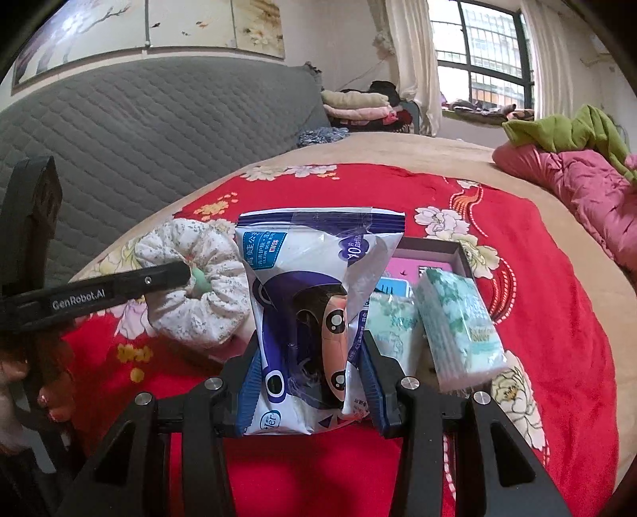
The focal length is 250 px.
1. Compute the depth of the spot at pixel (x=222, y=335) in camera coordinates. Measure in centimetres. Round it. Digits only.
16
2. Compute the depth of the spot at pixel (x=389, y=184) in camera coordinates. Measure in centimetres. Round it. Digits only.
52
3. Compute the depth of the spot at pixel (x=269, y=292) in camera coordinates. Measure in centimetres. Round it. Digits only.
10
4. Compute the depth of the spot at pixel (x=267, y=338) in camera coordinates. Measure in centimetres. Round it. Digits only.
10
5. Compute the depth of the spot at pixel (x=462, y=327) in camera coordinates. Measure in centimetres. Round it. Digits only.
12
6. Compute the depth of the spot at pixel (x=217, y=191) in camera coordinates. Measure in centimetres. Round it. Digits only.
61
